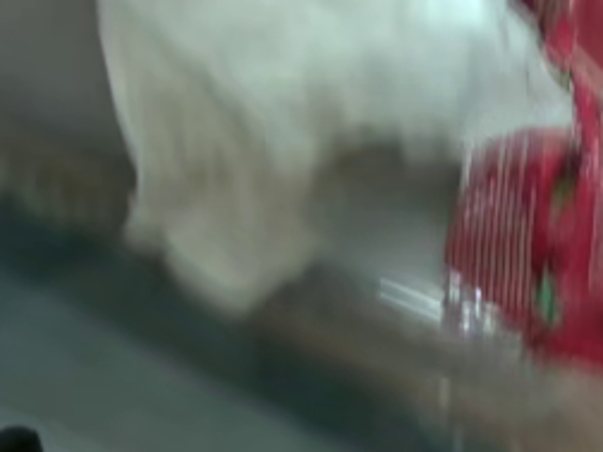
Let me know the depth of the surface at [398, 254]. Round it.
Its depth is about 24 cm.

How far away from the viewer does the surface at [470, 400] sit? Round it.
Around 25 cm.

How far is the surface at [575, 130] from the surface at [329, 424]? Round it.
Somewhere around 13 cm.

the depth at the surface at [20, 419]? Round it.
Its depth is about 28 cm.

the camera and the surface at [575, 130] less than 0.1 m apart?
Nope

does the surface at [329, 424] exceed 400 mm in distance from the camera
Nope

